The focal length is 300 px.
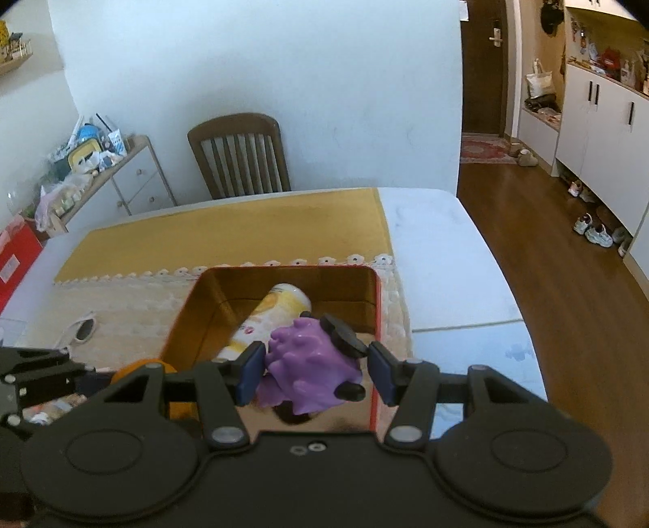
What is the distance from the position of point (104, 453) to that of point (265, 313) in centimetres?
22.5

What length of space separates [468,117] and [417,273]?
268.7 centimetres

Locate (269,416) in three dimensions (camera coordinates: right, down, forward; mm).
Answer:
(-43, 124, 249)

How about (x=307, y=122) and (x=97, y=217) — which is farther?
(x=307, y=122)

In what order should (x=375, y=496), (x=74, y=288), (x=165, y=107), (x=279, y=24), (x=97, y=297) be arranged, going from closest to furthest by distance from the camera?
1. (x=375, y=496)
2. (x=97, y=297)
3. (x=74, y=288)
4. (x=279, y=24)
5. (x=165, y=107)

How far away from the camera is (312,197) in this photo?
1.598ft

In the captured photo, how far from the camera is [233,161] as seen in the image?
1.13 metres

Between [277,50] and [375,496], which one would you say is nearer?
[375,496]

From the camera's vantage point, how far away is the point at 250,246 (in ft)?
1.39

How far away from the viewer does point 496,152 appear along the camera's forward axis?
2.10 m

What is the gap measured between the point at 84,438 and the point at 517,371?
314mm

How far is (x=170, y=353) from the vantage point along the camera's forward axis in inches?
9.74

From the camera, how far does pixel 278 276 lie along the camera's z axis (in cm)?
29.9

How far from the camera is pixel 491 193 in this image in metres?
1.73

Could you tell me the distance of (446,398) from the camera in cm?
9.0

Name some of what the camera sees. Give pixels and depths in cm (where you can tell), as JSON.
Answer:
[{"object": "tin", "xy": [375, 325]}, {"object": "can", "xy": [269, 321], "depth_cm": 26.1}, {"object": "bench", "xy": [438, 252], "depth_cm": 36.4}, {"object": "sunglasses", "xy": [81, 331], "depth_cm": 35.3}, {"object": "purple toy", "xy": [308, 365], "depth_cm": 12.9}, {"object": "orange", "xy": [128, 369]}]

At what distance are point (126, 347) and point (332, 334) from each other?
12.64 inches

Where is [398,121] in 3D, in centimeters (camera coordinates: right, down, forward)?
(30.7, -59.5, 101.3)
